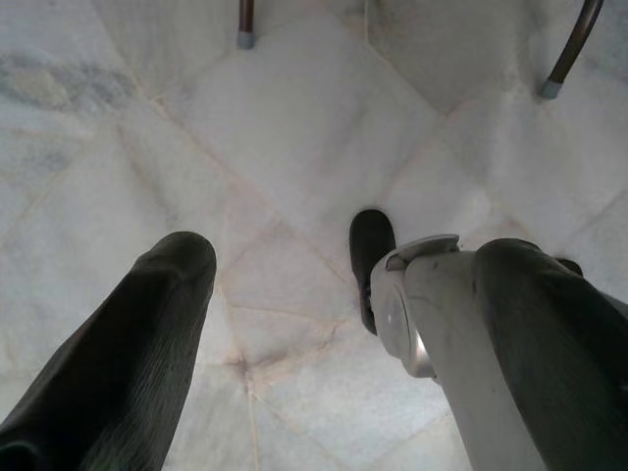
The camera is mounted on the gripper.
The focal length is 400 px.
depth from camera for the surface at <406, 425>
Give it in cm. 56.9 cm.
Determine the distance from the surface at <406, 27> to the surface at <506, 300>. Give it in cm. 54.1 cm.
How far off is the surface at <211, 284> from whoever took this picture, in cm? 10.4 cm.
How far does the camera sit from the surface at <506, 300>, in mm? 85 mm.
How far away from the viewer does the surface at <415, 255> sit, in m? 0.279 m.
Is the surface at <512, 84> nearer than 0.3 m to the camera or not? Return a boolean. False
